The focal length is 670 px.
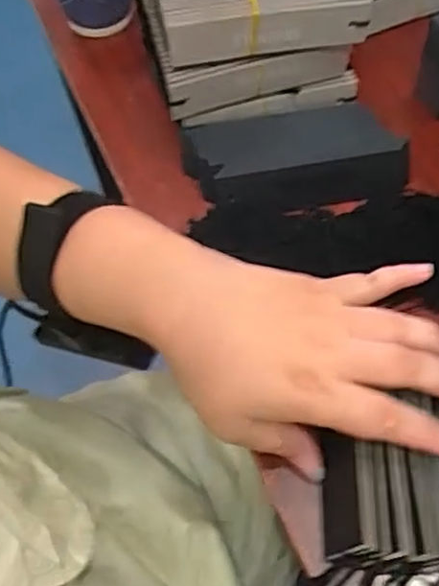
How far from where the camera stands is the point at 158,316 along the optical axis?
332 millimetres

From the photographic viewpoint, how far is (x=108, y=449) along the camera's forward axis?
1.531 ft

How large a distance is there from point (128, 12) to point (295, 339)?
34.6cm

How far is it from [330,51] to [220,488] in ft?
1.058

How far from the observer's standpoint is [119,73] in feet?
1.722

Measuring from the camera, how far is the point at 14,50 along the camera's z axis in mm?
1905

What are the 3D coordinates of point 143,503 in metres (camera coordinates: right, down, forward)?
(-0.048, 0.136, 0.454)

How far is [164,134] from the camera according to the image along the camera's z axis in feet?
1.640

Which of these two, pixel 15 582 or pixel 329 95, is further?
pixel 329 95

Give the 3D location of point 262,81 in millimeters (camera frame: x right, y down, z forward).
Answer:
(29, -142, 444)

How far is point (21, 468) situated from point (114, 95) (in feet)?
0.915

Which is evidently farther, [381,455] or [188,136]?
[188,136]

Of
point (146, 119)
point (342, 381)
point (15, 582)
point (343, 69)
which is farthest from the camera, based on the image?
point (146, 119)

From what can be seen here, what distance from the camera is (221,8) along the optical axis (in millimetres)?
398

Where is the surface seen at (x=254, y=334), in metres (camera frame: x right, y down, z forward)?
(0.017, 0.019, 0.323)

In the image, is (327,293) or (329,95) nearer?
(327,293)

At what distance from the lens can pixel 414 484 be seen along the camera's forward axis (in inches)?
12.85

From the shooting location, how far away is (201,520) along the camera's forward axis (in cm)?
44.3

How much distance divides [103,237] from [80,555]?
0.156m

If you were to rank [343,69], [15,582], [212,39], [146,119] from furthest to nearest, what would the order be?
1. [146,119]
2. [343,69]
3. [212,39]
4. [15,582]

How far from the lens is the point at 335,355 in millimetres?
325

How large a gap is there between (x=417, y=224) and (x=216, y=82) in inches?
6.32

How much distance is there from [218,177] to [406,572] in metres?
0.254
